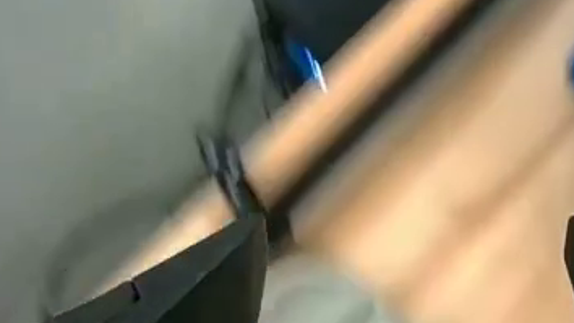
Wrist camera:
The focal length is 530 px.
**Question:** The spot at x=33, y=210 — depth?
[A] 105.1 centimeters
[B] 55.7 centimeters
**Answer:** A

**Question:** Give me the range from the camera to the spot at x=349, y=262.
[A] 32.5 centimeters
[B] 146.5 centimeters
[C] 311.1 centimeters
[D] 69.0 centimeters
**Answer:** A

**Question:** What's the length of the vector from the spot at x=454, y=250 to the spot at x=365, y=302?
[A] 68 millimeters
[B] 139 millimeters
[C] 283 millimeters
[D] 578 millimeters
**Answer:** A

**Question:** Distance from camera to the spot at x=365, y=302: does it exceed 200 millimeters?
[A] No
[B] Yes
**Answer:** B

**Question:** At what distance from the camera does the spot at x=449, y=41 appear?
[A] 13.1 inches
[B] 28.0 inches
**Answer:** A

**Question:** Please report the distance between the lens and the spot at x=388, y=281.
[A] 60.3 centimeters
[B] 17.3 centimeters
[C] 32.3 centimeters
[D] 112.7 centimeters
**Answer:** C

